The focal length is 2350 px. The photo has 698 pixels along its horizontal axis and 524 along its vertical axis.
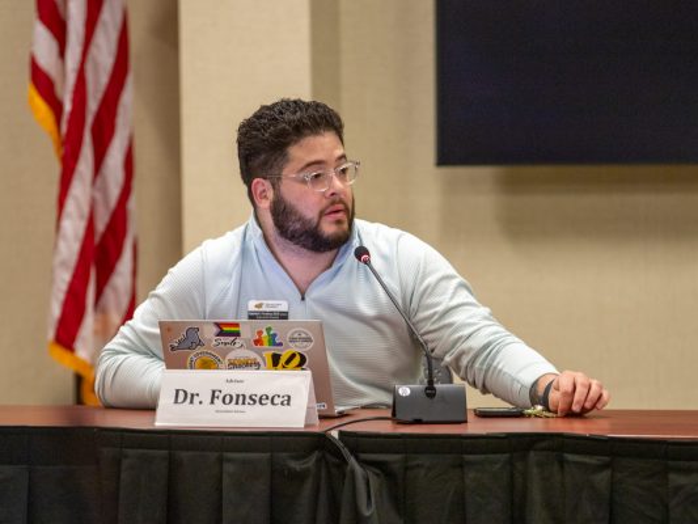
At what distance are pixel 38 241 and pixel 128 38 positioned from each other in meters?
1.00

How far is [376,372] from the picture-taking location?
6203mm

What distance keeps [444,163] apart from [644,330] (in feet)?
3.53

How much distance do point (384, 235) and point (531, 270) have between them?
3.05 meters

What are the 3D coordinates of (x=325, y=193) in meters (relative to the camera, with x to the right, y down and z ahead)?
(-0.06, -0.18, 6.20)

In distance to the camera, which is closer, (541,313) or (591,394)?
(591,394)

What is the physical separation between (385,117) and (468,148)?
1.79 feet

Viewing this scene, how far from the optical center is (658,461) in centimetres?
433

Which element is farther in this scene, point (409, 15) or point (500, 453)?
point (409, 15)

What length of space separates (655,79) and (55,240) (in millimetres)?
2422

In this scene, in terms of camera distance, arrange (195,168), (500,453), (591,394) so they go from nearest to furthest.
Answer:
1. (500,453)
2. (591,394)
3. (195,168)

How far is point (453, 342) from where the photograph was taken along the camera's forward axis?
611 centimetres

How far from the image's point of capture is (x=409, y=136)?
31.5ft

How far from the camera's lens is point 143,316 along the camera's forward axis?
6.30 m

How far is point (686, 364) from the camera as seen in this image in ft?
30.9

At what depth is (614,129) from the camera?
29.8 feet

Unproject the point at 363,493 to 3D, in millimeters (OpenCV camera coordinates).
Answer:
(26, 423, 4305)

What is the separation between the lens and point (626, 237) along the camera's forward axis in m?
9.42

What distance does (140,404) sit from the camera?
19.2 feet

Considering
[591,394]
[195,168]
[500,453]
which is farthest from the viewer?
[195,168]

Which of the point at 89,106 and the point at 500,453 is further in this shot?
the point at 89,106

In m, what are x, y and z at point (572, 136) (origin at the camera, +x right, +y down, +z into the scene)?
(0.87, -0.48, 9.11)

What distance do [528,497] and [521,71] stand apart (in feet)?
16.0
